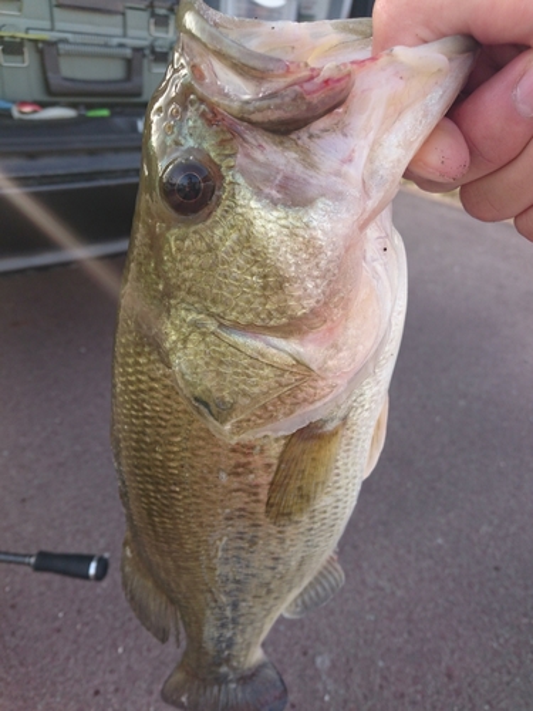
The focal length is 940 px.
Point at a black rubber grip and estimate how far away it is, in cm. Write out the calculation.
Location: (71, 565)
Edges: (34, 560), (107, 569)
Span in the image = √((107 − 34)² + (569 − 560)²) = 74 px
True span ≈ 7.5 cm
Depth = focal length × true span / span in the image = 940 × 7.5 / 74 = 95.3 cm
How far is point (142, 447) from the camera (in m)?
0.765
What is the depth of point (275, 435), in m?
0.728
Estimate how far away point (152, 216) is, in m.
0.679
